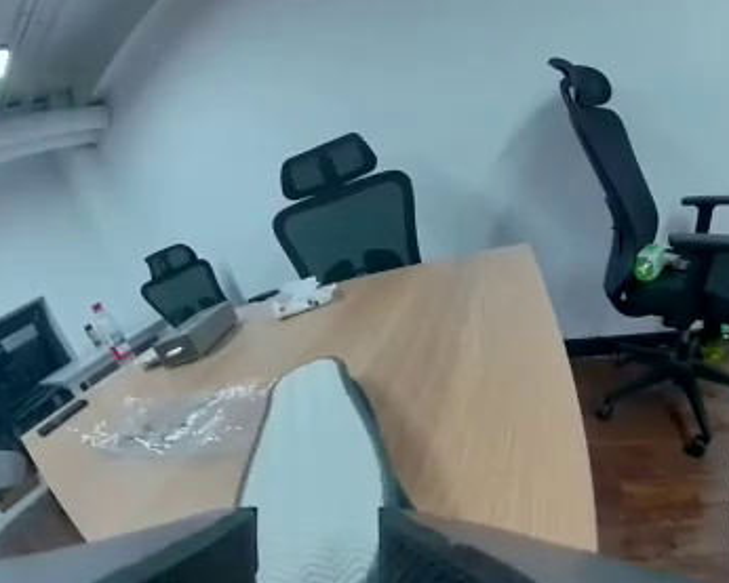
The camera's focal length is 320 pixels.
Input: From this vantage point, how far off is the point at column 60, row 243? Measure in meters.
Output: 1.970 meters.
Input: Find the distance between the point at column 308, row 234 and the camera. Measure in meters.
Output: 1.195 meters.
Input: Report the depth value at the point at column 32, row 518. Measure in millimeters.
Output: 1105 millimeters.
